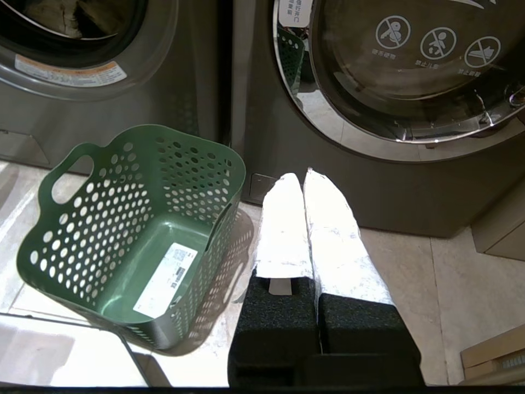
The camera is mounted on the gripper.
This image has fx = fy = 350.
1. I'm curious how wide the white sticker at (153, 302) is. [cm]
6.1
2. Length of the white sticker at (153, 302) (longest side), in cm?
16.4
